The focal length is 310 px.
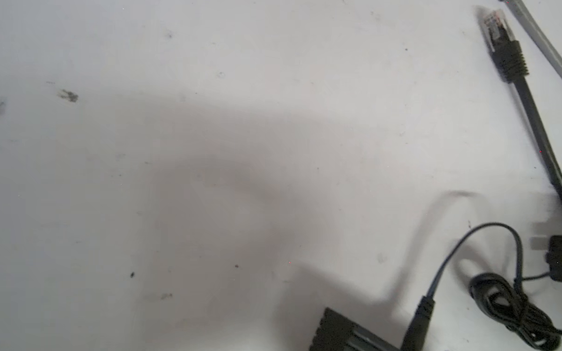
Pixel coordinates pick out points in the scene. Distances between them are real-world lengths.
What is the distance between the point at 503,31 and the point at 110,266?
0.250 metres

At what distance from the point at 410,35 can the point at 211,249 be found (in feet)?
0.534

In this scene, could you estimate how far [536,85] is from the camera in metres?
0.211

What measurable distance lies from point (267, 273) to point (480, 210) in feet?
0.425

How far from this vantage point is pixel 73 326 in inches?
4.76

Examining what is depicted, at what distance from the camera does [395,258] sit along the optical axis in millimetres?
159

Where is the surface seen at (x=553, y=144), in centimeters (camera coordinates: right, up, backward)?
(18.3, 1.9, -20.4)

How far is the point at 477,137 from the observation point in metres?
0.188

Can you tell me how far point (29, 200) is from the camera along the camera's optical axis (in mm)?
126

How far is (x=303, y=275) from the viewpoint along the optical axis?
0.146 m

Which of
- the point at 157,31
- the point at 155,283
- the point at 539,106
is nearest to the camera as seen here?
the point at 155,283

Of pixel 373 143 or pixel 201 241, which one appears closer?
pixel 201 241

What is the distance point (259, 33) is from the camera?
166 mm

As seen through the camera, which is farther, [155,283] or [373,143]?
[373,143]

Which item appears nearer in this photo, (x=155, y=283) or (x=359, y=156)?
(x=155, y=283)

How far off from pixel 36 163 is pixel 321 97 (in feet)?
0.424

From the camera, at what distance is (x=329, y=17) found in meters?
0.178

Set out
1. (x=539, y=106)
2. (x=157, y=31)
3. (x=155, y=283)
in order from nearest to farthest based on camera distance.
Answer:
(x=155, y=283)
(x=157, y=31)
(x=539, y=106)

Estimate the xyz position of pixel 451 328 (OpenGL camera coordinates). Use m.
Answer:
(0.090, -0.076, -0.160)

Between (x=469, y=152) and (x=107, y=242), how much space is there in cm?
19.5

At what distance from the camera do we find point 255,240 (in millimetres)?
144

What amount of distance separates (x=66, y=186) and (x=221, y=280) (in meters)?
0.072

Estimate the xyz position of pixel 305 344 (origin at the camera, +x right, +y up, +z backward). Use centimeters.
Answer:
(1.2, -7.2, -14.0)
